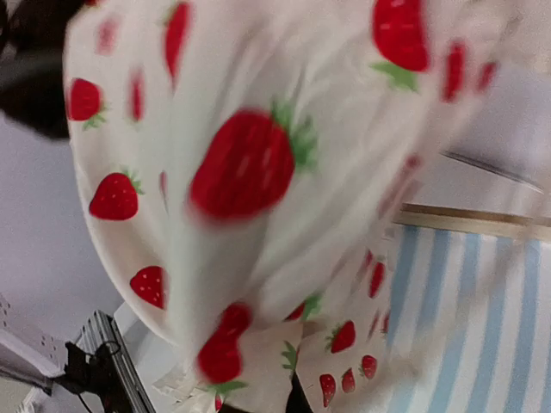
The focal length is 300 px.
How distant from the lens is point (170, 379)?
465mm

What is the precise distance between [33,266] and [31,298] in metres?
0.09

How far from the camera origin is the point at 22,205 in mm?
446

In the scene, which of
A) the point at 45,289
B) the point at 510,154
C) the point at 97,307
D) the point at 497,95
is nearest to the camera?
the point at 497,95

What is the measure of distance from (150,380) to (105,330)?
22.0 centimetres

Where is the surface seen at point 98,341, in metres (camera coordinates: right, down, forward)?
(-0.420, 0.330, 0.595)

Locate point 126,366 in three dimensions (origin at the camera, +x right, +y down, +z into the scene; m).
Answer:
(-0.309, 0.345, 0.529)

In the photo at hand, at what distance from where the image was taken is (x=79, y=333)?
2.016ft

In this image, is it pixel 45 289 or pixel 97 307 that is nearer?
pixel 45 289

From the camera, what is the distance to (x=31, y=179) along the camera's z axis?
0.45 metres

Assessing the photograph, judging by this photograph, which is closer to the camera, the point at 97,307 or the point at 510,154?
the point at 510,154

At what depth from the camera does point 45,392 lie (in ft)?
1.80

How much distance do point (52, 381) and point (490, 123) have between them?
1.18 meters

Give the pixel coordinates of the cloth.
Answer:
[250,172]

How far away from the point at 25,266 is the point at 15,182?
7.41 inches

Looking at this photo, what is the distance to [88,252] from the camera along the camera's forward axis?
0.57 m

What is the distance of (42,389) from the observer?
1.795ft

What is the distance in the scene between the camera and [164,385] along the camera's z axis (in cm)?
46.2
